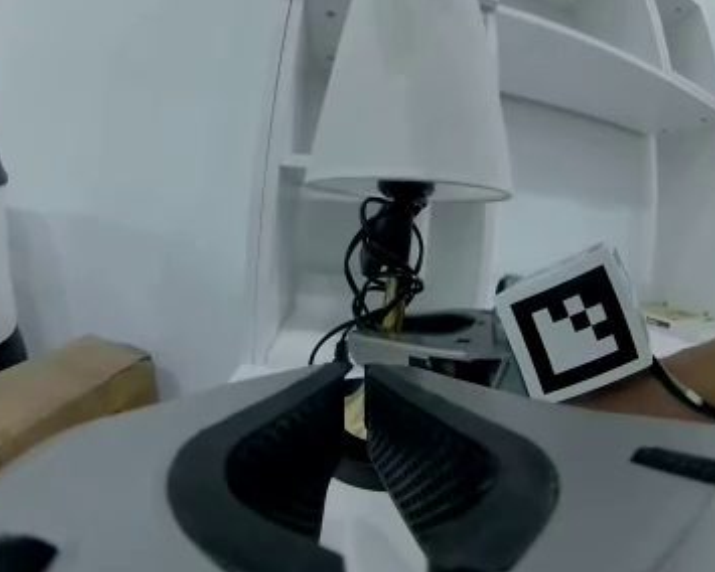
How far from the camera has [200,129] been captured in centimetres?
48.8

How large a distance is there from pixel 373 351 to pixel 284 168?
223 mm

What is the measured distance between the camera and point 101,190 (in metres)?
0.496

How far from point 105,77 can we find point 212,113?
0.296 m

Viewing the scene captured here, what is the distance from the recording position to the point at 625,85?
1.151 ft

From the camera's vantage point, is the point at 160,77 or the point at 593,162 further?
the point at 593,162

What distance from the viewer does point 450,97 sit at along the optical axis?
0.152 m

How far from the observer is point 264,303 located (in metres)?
0.340

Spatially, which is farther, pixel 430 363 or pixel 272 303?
pixel 272 303

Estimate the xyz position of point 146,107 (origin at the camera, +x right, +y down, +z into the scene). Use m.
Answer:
(-0.434, -0.339, 0.468)

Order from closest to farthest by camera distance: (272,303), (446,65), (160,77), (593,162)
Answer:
(446,65) → (272,303) → (160,77) → (593,162)

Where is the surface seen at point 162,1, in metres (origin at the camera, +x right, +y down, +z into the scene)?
(-0.444, -0.600, 0.411)

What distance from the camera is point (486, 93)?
0.530ft

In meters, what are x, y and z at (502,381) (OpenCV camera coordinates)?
(0.074, 0.052, 0.152)

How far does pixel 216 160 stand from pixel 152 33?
1.146 feet

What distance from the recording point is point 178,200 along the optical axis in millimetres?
513

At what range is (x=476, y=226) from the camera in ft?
1.153

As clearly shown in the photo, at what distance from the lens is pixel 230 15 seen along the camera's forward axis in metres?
0.437

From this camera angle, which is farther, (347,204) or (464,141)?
(347,204)

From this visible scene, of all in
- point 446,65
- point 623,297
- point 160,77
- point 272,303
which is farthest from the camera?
point 160,77

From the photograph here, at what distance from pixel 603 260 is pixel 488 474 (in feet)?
0.374

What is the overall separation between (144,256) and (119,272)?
7.0 centimetres

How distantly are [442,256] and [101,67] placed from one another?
2.640 feet
